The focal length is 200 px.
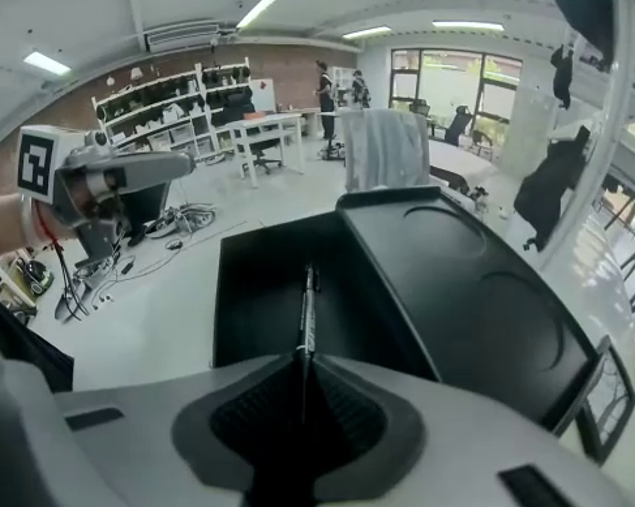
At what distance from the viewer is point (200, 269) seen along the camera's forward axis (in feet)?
4.616

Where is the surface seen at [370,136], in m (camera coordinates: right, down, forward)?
(0.247, -0.538, 0.814)

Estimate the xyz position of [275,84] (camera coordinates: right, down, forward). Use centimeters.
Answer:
(-91.1, -387.7, 362.4)

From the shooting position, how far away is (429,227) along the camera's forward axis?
0.183 metres

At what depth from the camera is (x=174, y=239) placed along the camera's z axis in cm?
166.0

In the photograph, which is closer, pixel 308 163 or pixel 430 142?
pixel 430 142

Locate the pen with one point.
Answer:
[307,306]

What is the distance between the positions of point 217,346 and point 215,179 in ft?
11.067

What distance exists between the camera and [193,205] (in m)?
1.778

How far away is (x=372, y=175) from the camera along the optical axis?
34.60 inches

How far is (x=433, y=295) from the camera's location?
0.126m

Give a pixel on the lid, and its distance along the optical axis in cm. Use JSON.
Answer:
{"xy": [462, 301], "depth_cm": 12.0}

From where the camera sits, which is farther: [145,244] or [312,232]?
[145,244]

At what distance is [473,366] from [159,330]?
1.524 meters

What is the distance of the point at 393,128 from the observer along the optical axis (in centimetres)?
80.9

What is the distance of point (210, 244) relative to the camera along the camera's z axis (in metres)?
1.619

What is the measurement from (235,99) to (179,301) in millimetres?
2739

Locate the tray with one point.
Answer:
(260, 301)

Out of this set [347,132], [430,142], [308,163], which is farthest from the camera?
[308,163]

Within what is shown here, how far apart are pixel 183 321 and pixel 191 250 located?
2.363 ft
